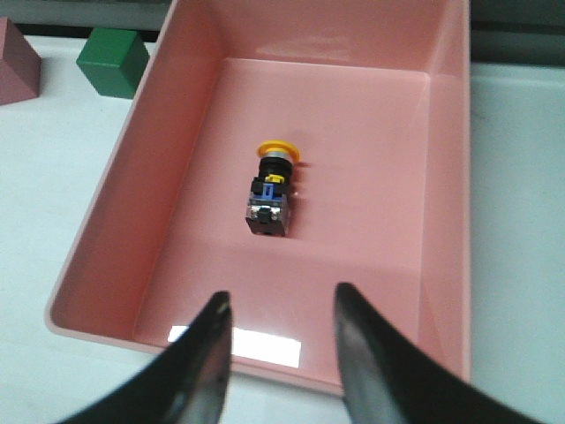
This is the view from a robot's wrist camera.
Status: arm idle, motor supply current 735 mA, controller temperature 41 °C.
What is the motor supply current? 735 mA
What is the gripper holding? The gripper isn't holding anything.
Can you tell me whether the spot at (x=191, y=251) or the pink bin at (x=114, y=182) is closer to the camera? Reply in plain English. I'd say the pink bin at (x=114, y=182).
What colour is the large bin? The large bin is pink.
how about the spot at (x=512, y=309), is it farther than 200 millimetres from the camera Yes
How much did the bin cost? I can't tell the bin's price from a photo.
